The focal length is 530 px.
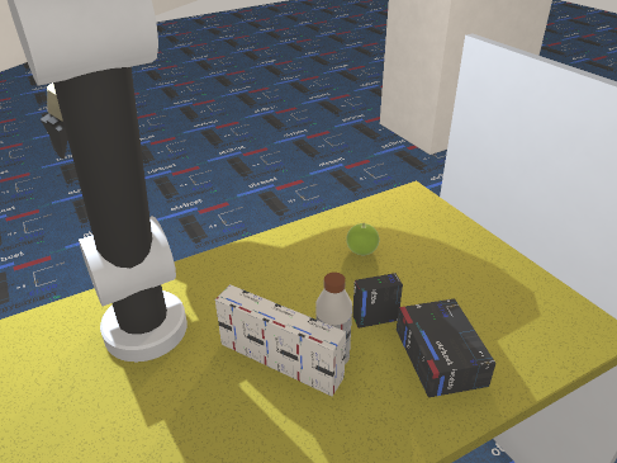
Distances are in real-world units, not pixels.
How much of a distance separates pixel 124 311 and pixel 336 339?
0.325 m

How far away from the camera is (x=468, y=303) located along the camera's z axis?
93.5 centimetres

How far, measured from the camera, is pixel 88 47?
1.515ft

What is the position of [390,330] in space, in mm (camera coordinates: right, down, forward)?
(134, 162, 885)

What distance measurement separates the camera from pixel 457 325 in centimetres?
82.2

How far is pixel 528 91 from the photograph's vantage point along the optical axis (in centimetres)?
102.7

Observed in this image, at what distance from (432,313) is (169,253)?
413 millimetres

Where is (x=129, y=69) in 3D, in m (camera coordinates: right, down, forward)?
(-0.184, -0.167, 0.536)

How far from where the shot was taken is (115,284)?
0.742 metres

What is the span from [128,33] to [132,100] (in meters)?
0.100

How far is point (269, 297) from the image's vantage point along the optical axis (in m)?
0.948

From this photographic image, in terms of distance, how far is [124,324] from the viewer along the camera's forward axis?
82.2cm

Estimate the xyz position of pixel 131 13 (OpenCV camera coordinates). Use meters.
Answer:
(-0.159, -0.195, 0.466)

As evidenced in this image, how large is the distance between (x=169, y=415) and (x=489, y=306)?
0.552m

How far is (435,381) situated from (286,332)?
217 millimetres

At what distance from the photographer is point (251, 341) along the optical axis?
0.812 metres

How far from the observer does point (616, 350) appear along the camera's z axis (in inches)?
33.54

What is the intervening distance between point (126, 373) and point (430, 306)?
0.484 meters
